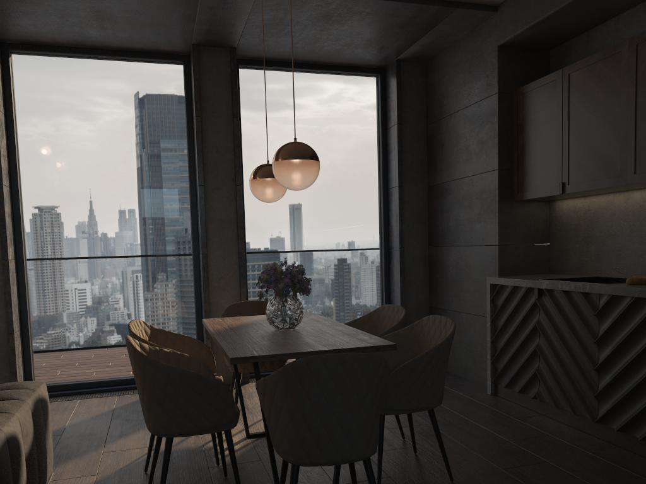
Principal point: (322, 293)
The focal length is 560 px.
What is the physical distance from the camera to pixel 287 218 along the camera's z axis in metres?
5.45

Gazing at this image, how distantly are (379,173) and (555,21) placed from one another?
7.18 ft

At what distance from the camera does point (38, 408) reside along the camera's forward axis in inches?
103

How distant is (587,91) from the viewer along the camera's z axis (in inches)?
145

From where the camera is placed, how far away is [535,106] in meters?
4.16

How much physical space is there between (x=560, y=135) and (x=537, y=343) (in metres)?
1.47

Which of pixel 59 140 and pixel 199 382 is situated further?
pixel 59 140

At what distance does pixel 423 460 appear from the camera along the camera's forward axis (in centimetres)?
317

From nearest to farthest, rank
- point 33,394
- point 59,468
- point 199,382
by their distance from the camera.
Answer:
point 199,382, point 33,394, point 59,468

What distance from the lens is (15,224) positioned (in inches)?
186

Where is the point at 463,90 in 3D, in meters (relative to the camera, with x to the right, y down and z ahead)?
(1.22, -1.76, 4.84)

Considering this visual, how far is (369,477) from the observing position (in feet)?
7.33

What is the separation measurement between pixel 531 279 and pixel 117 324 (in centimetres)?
355

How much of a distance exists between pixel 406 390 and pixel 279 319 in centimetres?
80

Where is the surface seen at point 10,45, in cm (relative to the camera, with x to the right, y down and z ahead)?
(-260, -206, 463)

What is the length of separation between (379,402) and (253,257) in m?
3.41

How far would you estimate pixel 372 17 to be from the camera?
4347 mm

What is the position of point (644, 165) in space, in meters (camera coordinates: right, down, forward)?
(1.89, -0.75, 3.28)

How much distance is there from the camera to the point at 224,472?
9.84ft

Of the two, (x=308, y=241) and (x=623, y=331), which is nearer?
(x=623, y=331)

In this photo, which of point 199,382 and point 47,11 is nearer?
point 199,382

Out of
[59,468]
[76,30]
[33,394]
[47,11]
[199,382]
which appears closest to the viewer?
[199,382]

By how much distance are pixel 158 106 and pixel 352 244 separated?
7.32 ft
